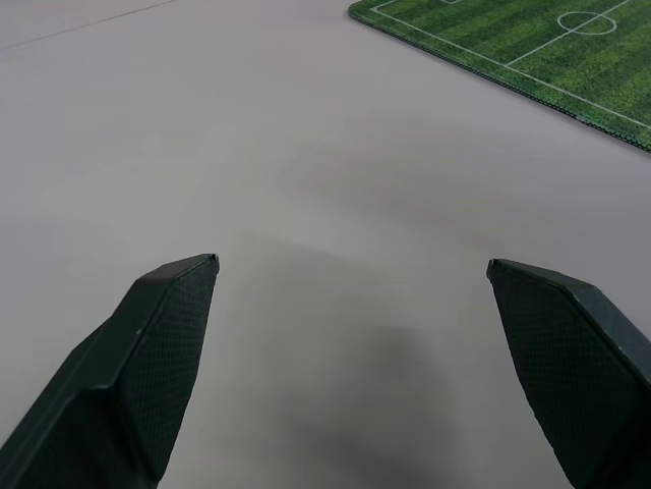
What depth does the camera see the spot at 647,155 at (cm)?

16.6

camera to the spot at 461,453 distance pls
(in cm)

8.5

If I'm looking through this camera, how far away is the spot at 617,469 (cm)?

5.9

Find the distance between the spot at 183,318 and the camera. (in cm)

7.7

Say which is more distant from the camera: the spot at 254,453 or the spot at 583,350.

spot at 254,453

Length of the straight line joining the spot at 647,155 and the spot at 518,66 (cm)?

8.1

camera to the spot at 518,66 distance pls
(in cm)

21.2

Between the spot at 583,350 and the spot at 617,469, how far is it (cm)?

1.7

